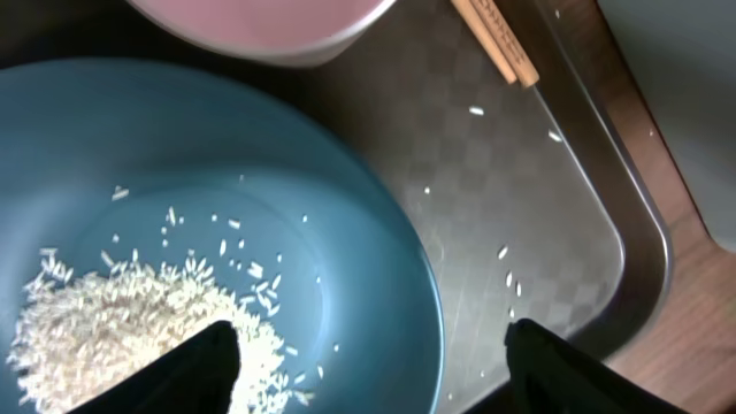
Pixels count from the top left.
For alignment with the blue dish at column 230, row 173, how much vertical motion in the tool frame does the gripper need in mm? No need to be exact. up by 18
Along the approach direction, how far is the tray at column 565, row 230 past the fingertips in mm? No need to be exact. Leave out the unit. 91
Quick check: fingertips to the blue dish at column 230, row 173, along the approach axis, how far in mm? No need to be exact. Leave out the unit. 73
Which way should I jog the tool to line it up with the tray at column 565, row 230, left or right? right
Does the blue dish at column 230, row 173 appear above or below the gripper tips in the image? above
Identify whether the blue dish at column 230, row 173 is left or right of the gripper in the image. left
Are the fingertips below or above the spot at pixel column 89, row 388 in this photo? above
